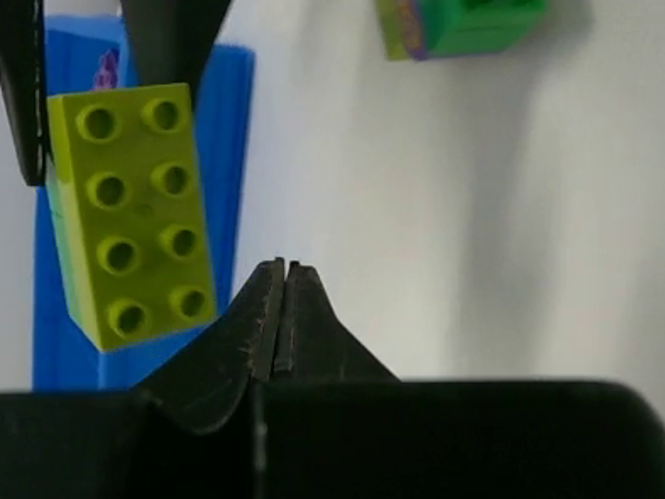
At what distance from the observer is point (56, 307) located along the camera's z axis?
57.1 centimetres

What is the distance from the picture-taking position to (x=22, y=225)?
67.8 centimetres

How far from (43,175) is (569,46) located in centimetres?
17.7

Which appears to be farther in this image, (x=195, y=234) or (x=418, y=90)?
(x=418, y=90)

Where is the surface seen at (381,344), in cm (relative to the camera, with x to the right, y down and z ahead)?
(2.4, 4.5, 32.7)

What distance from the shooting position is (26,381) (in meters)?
0.74

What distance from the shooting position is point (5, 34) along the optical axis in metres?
0.15

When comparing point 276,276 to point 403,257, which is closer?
point 276,276

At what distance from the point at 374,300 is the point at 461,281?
0.06 meters

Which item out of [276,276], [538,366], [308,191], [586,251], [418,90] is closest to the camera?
[276,276]

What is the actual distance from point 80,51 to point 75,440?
21.19 inches

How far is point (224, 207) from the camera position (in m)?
0.43

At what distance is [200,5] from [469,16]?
84mm

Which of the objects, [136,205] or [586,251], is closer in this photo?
[136,205]

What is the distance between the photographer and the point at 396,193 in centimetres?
30.9

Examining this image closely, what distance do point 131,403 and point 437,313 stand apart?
262 millimetres

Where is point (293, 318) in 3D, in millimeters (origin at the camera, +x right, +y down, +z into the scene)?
(-6, 11, 107)

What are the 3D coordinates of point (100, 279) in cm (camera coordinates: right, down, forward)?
(-5.5, 0.7, 15.8)

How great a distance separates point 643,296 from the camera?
0.22m

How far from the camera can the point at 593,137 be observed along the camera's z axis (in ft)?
0.74

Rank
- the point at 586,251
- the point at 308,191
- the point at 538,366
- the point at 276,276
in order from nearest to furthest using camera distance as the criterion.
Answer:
the point at 276,276 < the point at 586,251 < the point at 538,366 < the point at 308,191

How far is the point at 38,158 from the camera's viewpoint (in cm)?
16.6
